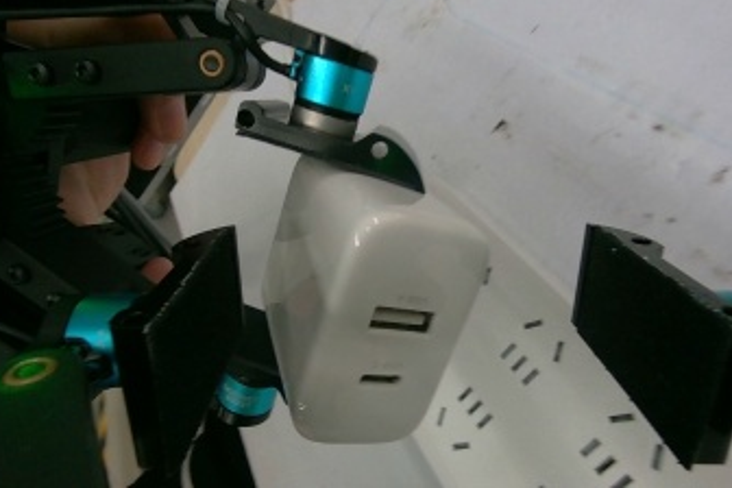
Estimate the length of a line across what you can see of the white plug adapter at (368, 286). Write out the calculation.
True size ≈ 4.2 cm
Edge pixels: (319, 442), (400, 188)
Size in the image = √((400 - 319)² + (442 - 188)²) = 267 px
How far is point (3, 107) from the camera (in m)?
0.086
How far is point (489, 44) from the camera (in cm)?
27.9
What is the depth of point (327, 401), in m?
0.073
